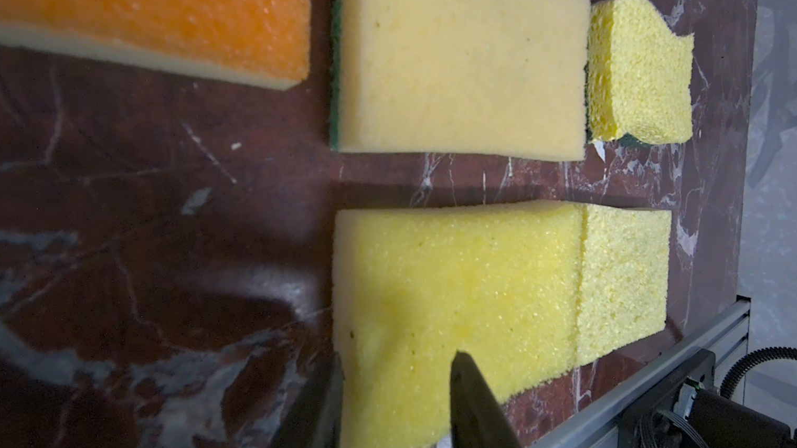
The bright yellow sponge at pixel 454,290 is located 3cm from the end effector's fingertips.
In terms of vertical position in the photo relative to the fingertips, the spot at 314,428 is further down.
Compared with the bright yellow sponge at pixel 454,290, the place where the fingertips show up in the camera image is lower.
